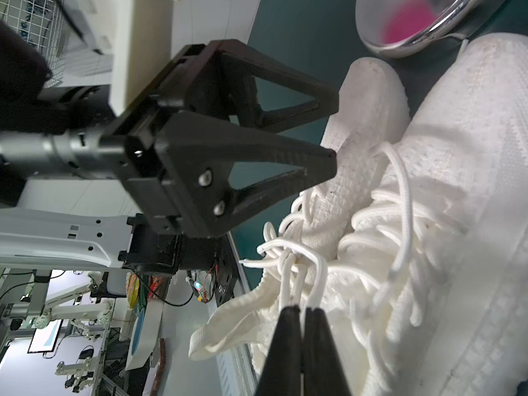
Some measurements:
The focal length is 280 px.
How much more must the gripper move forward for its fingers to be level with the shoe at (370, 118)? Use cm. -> about 13.2 centimeters
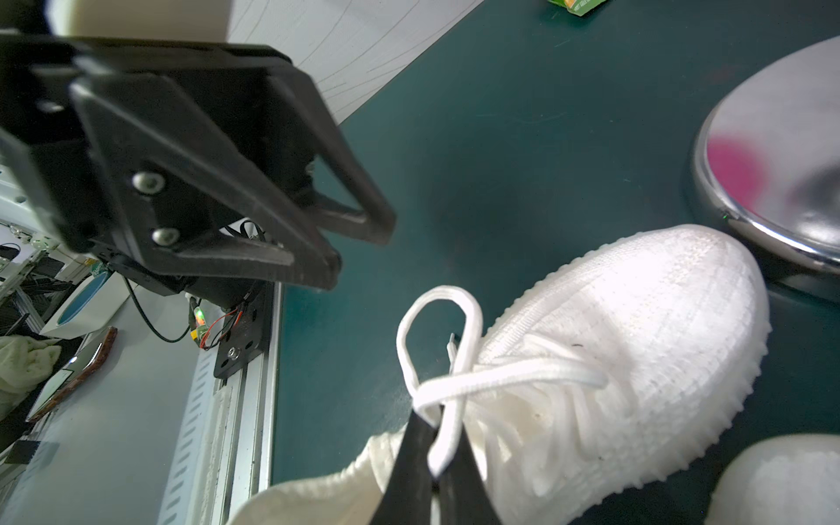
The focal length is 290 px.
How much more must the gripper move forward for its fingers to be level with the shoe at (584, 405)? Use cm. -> about 0.9 centimeters
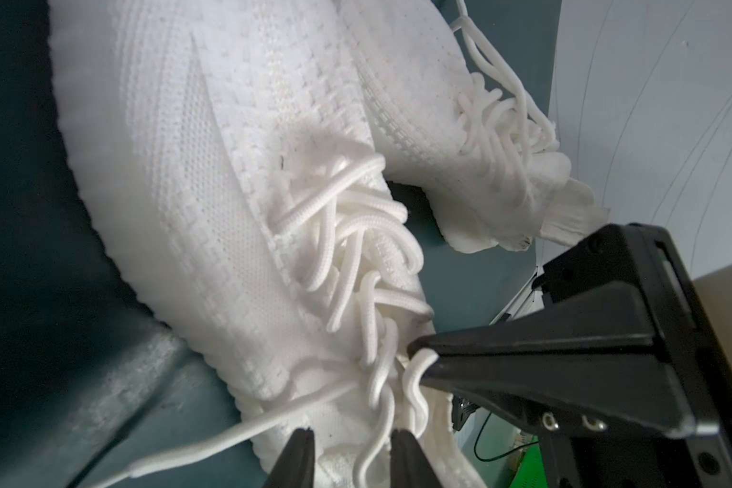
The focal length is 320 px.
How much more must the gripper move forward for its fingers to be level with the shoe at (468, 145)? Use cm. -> about 11.5 centimeters
